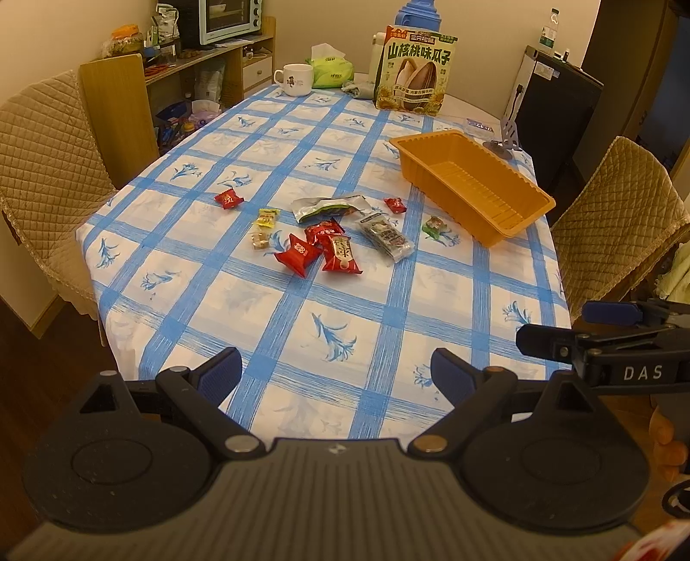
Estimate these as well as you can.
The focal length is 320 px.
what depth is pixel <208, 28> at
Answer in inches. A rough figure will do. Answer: 40 inches.
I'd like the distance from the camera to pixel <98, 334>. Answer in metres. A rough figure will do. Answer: It's about 1.07 metres away.
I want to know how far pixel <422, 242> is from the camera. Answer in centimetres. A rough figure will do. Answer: 47 centimetres from the camera.
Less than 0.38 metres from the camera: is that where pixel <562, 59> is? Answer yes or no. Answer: no
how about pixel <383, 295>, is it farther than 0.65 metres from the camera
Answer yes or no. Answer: no
